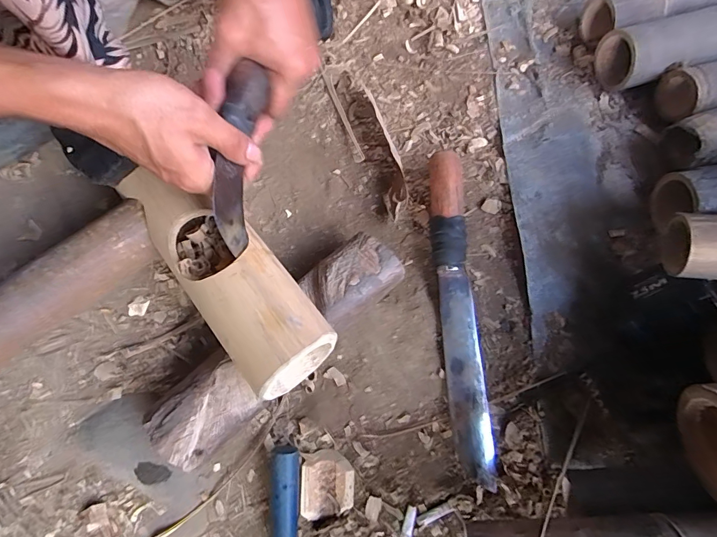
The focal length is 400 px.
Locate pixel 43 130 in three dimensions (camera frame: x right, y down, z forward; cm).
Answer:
(-35.0, -15.4, 44.8)

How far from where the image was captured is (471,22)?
0.546m

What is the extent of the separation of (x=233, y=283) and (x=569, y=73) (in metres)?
0.487

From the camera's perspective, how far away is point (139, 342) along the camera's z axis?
42.7 cm

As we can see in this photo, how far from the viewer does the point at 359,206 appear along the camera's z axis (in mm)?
483

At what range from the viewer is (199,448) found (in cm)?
35.1

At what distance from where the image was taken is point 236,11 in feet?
0.992

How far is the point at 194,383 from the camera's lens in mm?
355

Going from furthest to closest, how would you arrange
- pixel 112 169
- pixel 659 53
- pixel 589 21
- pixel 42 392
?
pixel 589 21, pixel 659 53, pixel 42 392, pixel 112 169

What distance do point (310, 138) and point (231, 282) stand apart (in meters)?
0.264

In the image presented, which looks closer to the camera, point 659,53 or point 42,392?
point 42,392

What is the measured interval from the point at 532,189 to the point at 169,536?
1.688 ft

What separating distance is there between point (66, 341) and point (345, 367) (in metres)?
0.300

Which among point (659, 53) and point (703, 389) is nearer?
point (703, 389)

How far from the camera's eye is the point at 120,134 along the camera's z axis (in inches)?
9.96

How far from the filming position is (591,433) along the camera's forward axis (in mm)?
389

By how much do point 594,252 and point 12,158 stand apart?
0.665 metres

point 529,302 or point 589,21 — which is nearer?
point 529,302

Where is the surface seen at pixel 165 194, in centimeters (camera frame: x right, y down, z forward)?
(-16.8, -6.4, 34.9)

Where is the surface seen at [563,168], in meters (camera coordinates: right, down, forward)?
(0.238, -0.116, 0.467)

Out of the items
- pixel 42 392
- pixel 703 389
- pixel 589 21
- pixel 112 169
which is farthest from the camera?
pixel 589 21

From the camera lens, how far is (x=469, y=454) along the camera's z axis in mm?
381

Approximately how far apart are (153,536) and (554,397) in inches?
15.97
